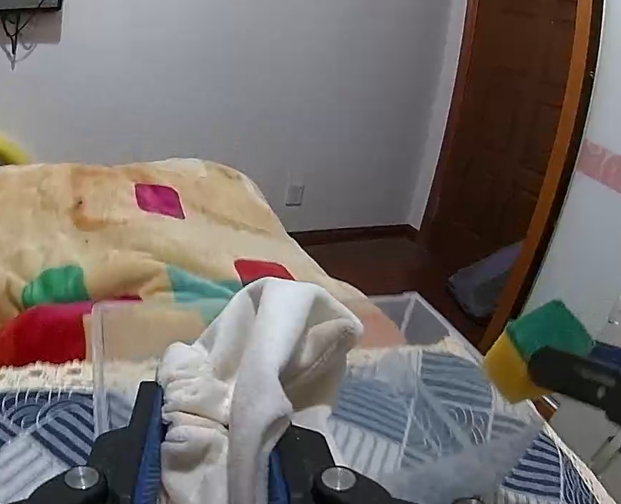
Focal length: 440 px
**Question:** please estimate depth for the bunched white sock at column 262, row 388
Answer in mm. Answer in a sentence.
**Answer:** The depth is 96 millimeters.

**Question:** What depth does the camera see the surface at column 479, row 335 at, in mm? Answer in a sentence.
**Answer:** The surface at column 479, row 335 sits about 1696 millimeters away.

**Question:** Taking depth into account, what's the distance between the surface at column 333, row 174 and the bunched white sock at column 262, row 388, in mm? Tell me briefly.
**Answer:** Around 1995 millimeters.

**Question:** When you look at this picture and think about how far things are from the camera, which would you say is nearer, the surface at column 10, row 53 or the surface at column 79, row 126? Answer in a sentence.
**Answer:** It looks like the surface at column 10, row 53 is nearer.

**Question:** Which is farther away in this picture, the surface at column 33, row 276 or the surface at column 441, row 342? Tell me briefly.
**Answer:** The surface at column 33, row 276, by depth.

